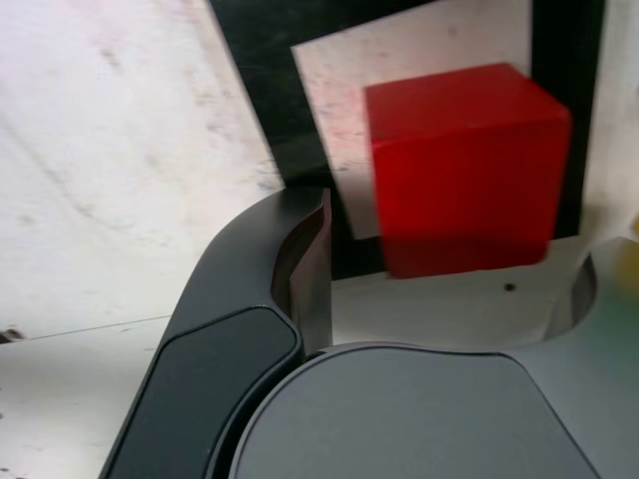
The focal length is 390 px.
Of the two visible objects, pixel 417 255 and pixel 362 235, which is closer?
pixel 417 255

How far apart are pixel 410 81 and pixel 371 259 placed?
0.07 meters

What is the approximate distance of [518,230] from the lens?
95 mm

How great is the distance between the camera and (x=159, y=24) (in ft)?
0.34

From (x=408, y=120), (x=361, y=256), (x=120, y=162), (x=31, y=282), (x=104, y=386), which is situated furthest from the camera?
(x=104, y=386)

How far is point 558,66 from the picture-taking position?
0.343 ft

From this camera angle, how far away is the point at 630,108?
0.362 feet

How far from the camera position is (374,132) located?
89 mm

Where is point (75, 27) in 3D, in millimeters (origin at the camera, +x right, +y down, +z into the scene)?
(-66, -58, 105)

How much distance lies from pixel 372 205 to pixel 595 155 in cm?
7.1

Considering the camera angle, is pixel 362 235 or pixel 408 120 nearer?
pixel 408 120

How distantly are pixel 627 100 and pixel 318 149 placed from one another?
0.293 ft

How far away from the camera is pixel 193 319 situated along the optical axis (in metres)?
0.08

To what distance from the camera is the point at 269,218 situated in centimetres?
10.2

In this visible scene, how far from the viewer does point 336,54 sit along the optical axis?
0.11 meters

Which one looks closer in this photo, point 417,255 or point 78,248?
point 417,255

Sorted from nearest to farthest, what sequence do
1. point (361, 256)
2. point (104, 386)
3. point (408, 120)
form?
point (408, 120), point (361, 256), point (104, 386)

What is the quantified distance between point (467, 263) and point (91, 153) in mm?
124

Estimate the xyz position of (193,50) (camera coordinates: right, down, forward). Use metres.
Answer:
(-0.034, -0.053, 0.107)

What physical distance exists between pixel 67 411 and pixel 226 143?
23.4 cm

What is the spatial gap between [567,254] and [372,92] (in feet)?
0.33

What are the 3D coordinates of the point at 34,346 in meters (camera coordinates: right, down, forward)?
(-0.151, 0.057, 0.207)

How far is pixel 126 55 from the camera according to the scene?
10.9 cm
